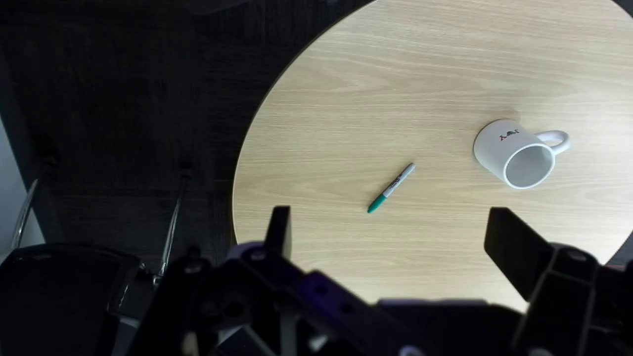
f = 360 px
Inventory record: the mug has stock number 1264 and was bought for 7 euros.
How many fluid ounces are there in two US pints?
There are 32 US fluid ounces in two US pints.
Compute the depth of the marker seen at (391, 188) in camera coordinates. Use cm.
It's 71.2 centimeters away.
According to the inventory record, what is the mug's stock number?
The mug's stock number is 1264.
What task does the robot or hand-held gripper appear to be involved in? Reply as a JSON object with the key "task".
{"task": "picking up or moving items on a table"}
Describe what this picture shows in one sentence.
A black gripper is held above a round, light wood table with a white mug and a green-capped marker on it, with a dark floor and part of a chair to the left.
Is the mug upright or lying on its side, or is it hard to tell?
Upright
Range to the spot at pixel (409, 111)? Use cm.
About 65.6 centimeters from the camera.
